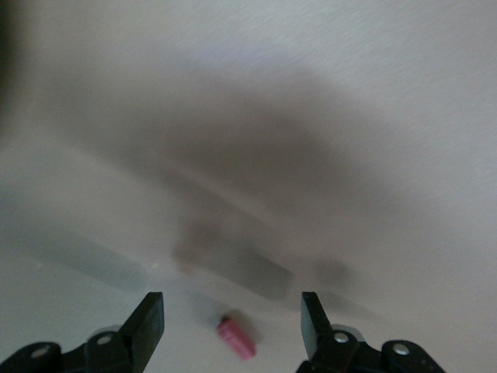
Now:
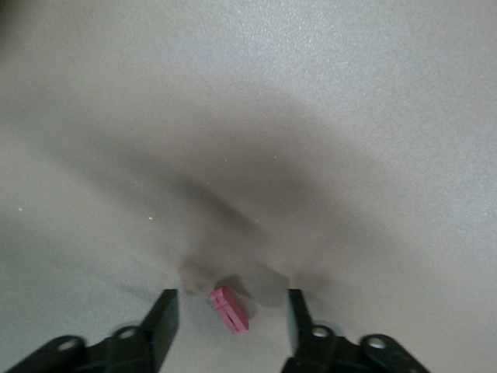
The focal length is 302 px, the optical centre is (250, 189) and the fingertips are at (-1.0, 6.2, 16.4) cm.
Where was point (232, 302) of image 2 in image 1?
[238, 332]
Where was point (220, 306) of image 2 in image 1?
[227, 338]
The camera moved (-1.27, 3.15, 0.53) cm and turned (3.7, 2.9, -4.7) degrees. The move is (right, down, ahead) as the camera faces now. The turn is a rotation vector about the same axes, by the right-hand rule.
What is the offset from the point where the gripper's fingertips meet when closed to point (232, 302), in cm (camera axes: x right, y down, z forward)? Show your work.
Same point in image 1: (238, 332)
Lens distortion: small
Without the rotation = (238, 332) rotated by (-3.7, -2.9, 4.7) degrees = (209, 355)
Parallax in y = 355 − 302 = 53 px
Pixels from centre = 355 − 189 = 166 px
Depth = (focal length × move down − pixels from centre × move ahead) / parallax = (302 × 3.15 − 166 × 0.53) / 53 = (951.3 − 87.98) / 53 = 863.32 / 53 = 16.3 cm
Right of the camera = (x − centre x) × depth / focal length = (232 − 250) × 16.3 / 302 = -1.0 cm
Down from the camera = (y − centre y) × depth / focal length = (302 − 189) × 16.3 / 302 = 6.1 cm
Offset = (right, down, depth) − fingertips = (-1.0, 6.1, 16.3) − (-1.0, 6.2, 16.4) = (0.0, -0.1, -0.1) cm
Between the fingers? yes
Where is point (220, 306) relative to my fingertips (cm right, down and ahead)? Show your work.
Same point in image 1: (227, 338)
Lens distortion: small
Without the rotation = (227, 338) rotated by (-3.7, -2.9, 4.7) degrees = (197, 361)
Parallax in y = 361 − 306 = 55 px
Pixels from centre = 361 − 189 = 172 px
Depth = (focal length × move down − pixels from centre × move ahead) / parallax = (302 × 3.15 − 172 × 0.53) / 55 = (951.3 − 91.16) / 55 = 860.14 / 55 = 15.6 cm
Right of the camera = (x − centre x) × depth / focal length = (220 − 250) × 15.6 / 302 = -1.5 cm
Down from the camera = (y − centre y) × depth / focal length = (306 − 189) × 15.6 / 302 = 6.0 cm
Offset = (right, down, depth) − fingertips = (-1.5, 6.0, 15.6) − (-1.0, 6.2, 16.4) = (-0.5, -0.2, -0.8) cm
Between the fingers? yes
